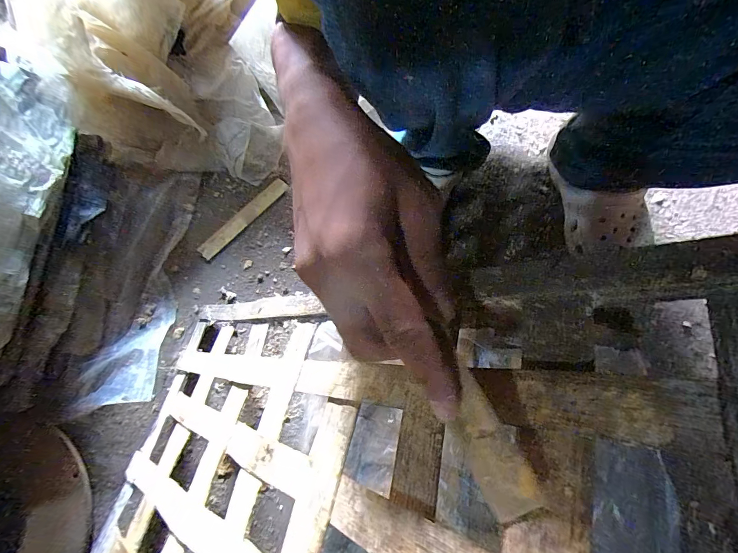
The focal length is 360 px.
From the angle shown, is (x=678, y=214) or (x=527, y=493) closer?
(x=527, y=493)

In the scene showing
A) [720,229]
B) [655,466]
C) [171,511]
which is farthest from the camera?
[720,229]

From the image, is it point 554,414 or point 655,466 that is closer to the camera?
point 655,466

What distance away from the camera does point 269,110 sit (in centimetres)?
52.6

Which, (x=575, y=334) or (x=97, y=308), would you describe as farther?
(x=97, y=308)

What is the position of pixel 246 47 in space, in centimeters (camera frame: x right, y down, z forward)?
(-16.1, -30.2, 46.9)

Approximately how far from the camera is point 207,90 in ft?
1.71

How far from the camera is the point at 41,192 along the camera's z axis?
36.7 centimetres

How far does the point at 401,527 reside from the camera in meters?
0.17

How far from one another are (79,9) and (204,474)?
1.749 ft

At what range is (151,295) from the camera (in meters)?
0.50

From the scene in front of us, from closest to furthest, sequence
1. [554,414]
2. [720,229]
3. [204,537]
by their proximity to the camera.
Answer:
[554,414], [204,537], [720,229]

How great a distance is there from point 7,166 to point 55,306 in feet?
0.53

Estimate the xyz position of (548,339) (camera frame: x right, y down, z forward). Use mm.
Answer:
(87, 30, 174)

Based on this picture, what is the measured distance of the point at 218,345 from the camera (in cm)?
42.1

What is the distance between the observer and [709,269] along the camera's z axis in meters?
0.14

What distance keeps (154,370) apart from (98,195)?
9.40 inches

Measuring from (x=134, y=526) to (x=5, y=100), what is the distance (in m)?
0.41

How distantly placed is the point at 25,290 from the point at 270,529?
35.6 cm

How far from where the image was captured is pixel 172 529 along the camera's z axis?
0.30 m

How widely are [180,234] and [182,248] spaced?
24 mm

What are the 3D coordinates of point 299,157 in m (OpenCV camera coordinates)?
(-0.036, -0.062, 0.186)

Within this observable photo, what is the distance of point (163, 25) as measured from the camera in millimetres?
473
